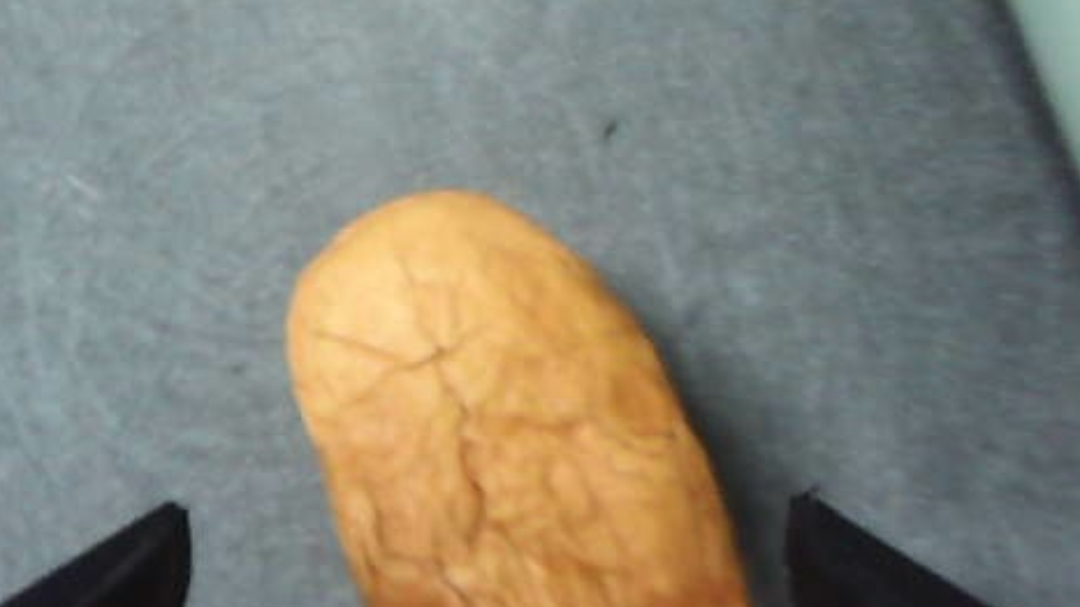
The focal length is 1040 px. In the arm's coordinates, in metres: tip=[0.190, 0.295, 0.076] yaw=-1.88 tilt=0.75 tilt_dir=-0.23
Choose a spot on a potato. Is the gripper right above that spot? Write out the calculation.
Potato: pixel (520, 508)
Where the gripper would land: (498, 541)
Error right in the picture ≈ 0.003 m
Error up in the picture ≈ 0.004 m
Picture right, in the arm's axes = (cos(yaw), sin(yaw)) = (cos(-1.88), sin(-1.88)) = (-0.304, -0.953)
Picture up, in the arm's axes = (-sin(yaw), cos(yaw)) = (0.953, -0.304)
Move = error right * picture right + error up * picture up = 0.003 * (-0.304, -0.953) + 0.004 * (0.953, -0.304) = (0.003, -0.004) m
New position = tip + move = (0.190, 0.295) + (0.003, -0.004) = (0.193, 0.291) m
Length of the move = sqrt(0.003^2 + (-0.004)^2) = 0.005 m
Lined up (within 0.02 m)? 0.005 < 0.02, so yes
